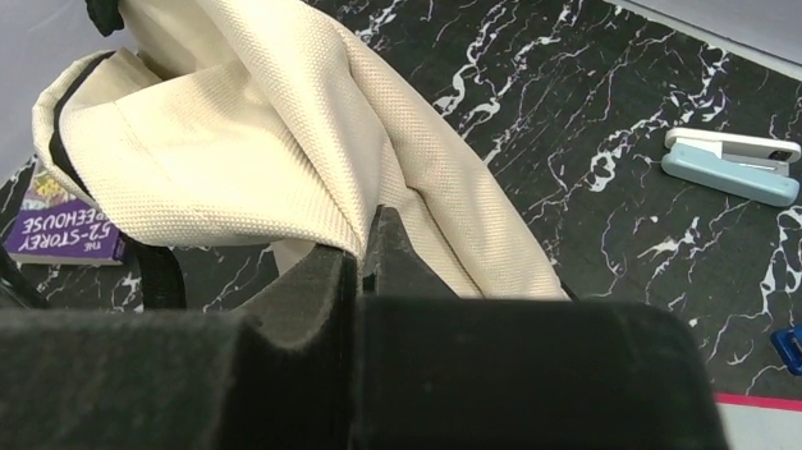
Prompt: If a scanner read the photo column by column starting from the left, which would it reach first: the small stapler seen at <739, 164> or the purple book seen at <65, 234>?
Response: The purple book

Prompt: If a horizontal line sweeps down the photo from its top edge, which would it touch first, the purple book seen at <65, 234> or the small stapler seen at <739, 164>?
Response: The small stapler

Prompt: If you slide a sheet of paper down over the printed photo from its top edge, which of the purple book seen at <65, 234> or the small stapler seen at <739, 164> gets hidden first?
Response: The small stapler

Prompt: Would a small pan to the right move the small stapler seen at <739, 164> closer to the edge of the picture?
Response: No

